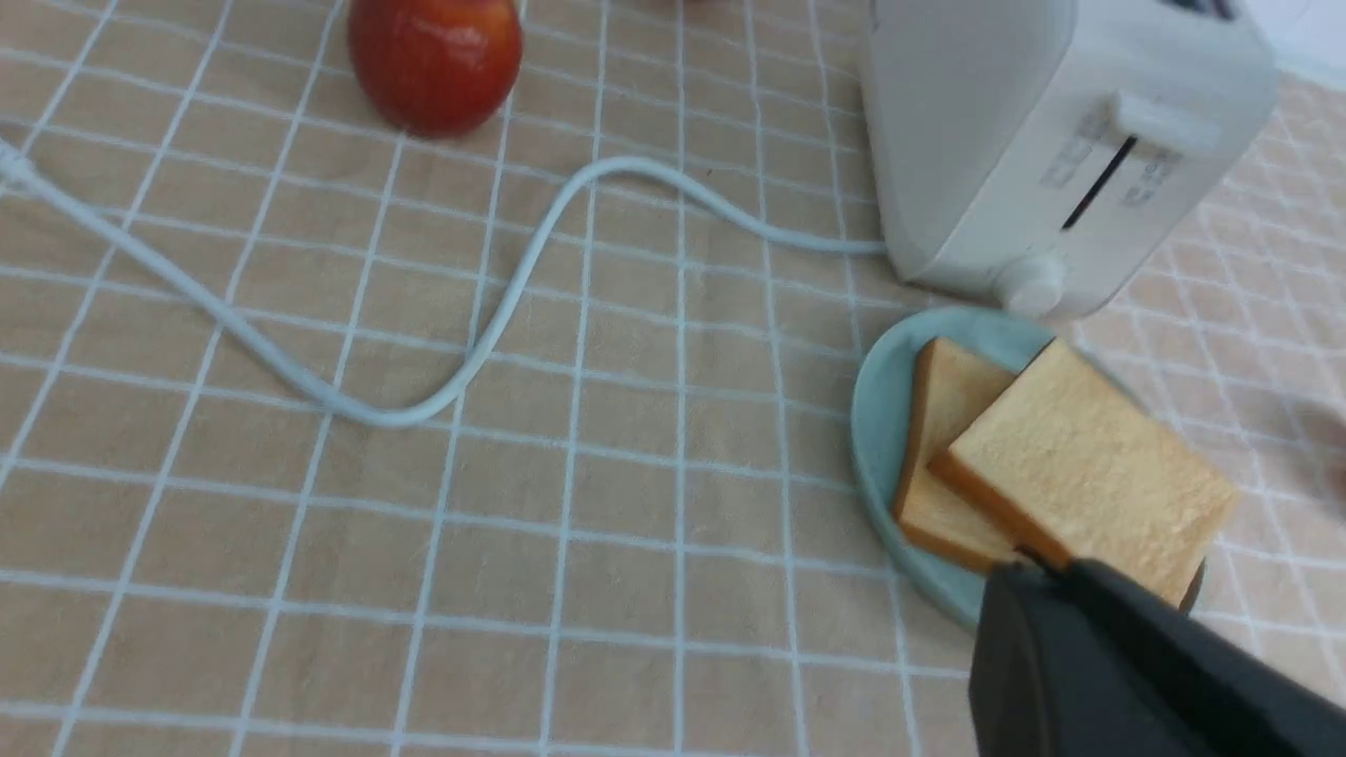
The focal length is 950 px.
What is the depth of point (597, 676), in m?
0.34
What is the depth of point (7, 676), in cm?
27.8
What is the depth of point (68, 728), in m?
0.28
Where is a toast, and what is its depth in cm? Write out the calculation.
Position in the image: (1081, 474)
Opposite edges: (993, 403), (1196, 571)
Size in pixels = √((1196 - 993)² + (571 - 403)²) = 264 px
Real size ≈ 11.3 cm
Depth = focal length × real size / size in pixels = 950 × 11.3 / 264 = 40.7 cm
